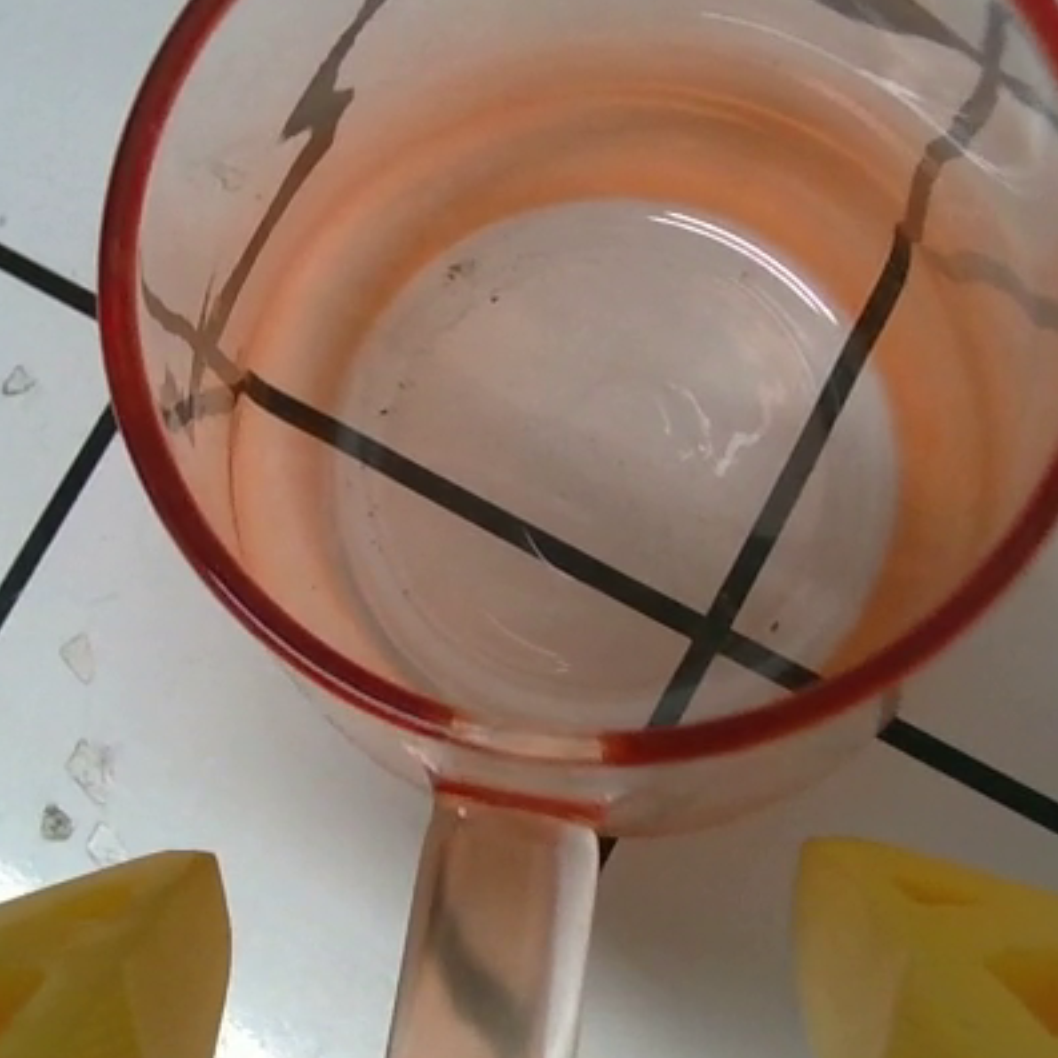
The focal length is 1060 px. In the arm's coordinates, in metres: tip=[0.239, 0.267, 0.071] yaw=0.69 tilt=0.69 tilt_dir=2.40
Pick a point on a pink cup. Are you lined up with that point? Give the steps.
Pink cup: at (619, 315)
Spot straight below the gripper: (549, 839)
Offset right in the picture: about 0.012 m
Offset up in the picture: about 0.078 m
Picture right, in the arm's axes = (cos(yaw), sin(yaw)) = (cos(0.69), sin(0.69)) = (0.771, 0.637)
Picture up, in the arm's axes = (-sin(yaw), cos(yaw)) = (-0.637, 0.771)
Move = offset right * picture right + offset up * picture up = 0.012 * (0.771, 0.637) + 0.078 * (-0.637, 0.771) = (-0.040, 0.068) m
Target = tip + move = (0.239, 0.267) + (-0.040, 0.068) = (0.199, 0.335) m
Distance to move = sqrt((-0.040)^2 + 0.068^2) = 0.079 m
Lined up (within 0.02 m)? 0.079 >= 0.02, so no
